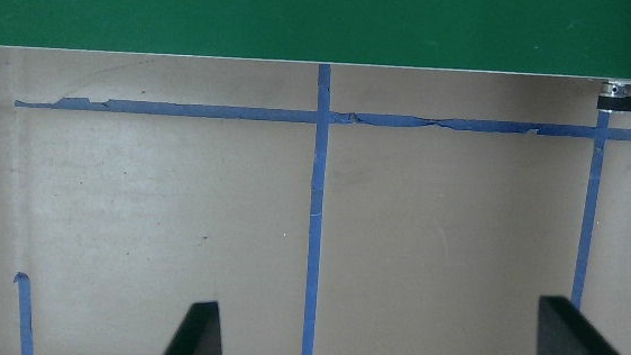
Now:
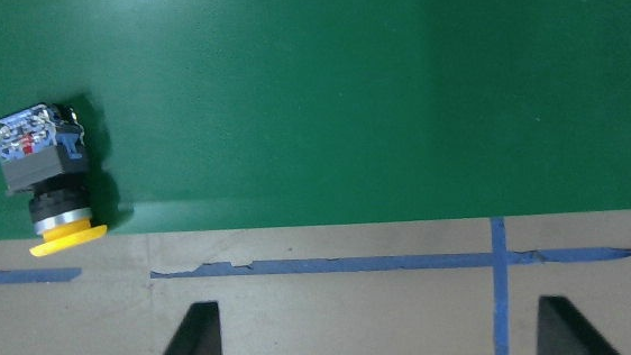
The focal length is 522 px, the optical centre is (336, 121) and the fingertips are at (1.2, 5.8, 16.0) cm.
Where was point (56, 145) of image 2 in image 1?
out of view
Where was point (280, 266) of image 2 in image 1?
[133, 106]
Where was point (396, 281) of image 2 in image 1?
[234, 128]
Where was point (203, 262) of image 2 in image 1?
[64, 96]
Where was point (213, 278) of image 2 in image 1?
[72, 111]
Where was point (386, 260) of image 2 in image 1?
[227, 109]
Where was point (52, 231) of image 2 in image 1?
out of view
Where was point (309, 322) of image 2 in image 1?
[155, 156]
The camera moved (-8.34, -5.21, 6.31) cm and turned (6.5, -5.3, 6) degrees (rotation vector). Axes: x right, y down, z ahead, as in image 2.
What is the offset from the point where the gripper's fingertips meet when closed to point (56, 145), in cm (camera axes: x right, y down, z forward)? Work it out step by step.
In image 1: out of view, so can't triangulate
Depth by eye ≈ 28.9 cm
Right of the camera = (x − centre x) × depth / focal length = (56 − 336) × 28.9 / 522 = -15.5 cm
Down from the camera = (y − centre y) × depth / focal length = (145 − 121) × 28.9 / 522 = 1.3 cm
Offset = (right, down, depth) − fingertips = (-15.5, 1.3, 28.9) − (1.2, 5.8, 16.0) = (-16.7, -4.5, 12.9) cm
Between the fingers? no
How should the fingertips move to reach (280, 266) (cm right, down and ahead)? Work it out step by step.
In image 1: (133, 106)
Lens distortion: small
Corrected for the turn = (133, 106) rotated by (-6.5, 5.3, -6) degrees = (188, 183)
Shift in x = 188 − 280 = -92 px
Pixels from centre = 188 − 336 = -148 px
Depth = (focal length × move right − pixels from centre × move ahead) / shift = (522 × (-8.34) − (-148) × 6.31) / (-92) = (-4353.48 − (-933.88)) / (-92) = -3419.6 / (-92) = 37.2 cm
Right of the camera = (x − centre x) × depth / focal length = (280 − 336) × 37.2 / 522 = -4.0 cm
Down from the camera = (y − centre y) × depth / focal length = (266 − 121) × 37.2 / 522 = 10.3 cm
Offset = (right, down, depth) − fingertips = (-4.0, 10.3, 37.2) − (1.2, 5.8, 16.0) = (-5.2, 4.5, 21.2) cm
Between the fingers? no
